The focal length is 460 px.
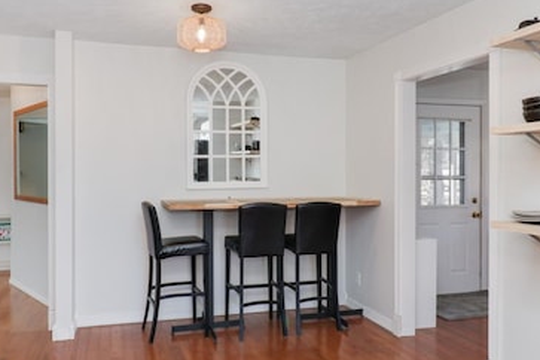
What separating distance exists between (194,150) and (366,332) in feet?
7.06

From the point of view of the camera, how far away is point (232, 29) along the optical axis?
11.8ft

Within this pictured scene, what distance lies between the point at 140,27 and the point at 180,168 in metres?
1.24

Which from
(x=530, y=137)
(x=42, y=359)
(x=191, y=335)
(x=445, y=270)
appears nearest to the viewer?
(x=530, y=137)

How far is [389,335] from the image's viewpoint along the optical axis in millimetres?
3794

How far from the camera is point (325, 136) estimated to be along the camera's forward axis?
181 inches

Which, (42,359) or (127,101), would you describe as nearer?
(42,359)

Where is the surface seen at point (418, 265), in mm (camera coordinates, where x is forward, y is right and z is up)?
(3982, 1238, -723)

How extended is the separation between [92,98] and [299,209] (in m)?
1.97

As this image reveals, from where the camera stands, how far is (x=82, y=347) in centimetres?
336

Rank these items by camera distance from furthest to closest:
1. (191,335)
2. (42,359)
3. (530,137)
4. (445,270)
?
(445,270) > (191,335) > (42,359) > (530,137)

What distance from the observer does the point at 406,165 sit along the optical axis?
151 inches

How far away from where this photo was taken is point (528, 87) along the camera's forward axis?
8.76 ft

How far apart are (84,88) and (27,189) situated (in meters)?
1.65

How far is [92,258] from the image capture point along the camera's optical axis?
12.6 feet

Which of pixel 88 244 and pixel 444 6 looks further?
pixel 88 244

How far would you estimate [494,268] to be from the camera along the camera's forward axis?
2898 millimetres

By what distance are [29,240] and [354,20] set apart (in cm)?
388

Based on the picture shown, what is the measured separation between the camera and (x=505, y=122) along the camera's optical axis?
282 cm

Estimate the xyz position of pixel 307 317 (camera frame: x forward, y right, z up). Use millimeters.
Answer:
(4007, 311, -1192)

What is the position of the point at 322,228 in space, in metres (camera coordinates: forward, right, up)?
(3.77, 0.41, -0.39)

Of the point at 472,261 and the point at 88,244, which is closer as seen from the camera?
the point at 88,244

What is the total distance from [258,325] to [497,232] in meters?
2.08
